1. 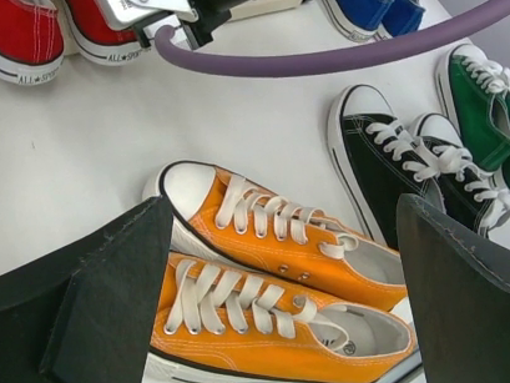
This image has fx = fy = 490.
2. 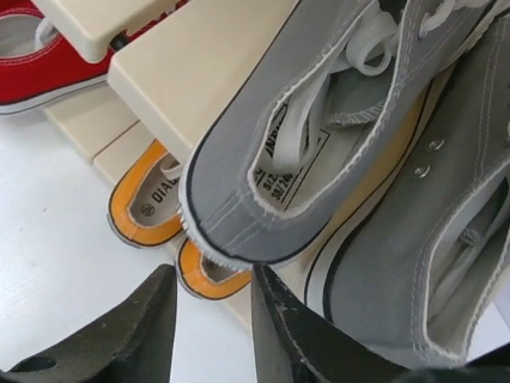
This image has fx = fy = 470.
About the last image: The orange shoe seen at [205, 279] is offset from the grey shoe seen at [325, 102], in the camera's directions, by 0.053 m to the left, 0.093 m down and 0.168 m forward.
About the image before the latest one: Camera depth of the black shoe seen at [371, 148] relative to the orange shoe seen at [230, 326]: farther.
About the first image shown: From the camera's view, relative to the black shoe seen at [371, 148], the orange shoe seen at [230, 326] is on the left.
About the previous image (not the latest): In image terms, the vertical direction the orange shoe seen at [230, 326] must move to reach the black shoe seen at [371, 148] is up.
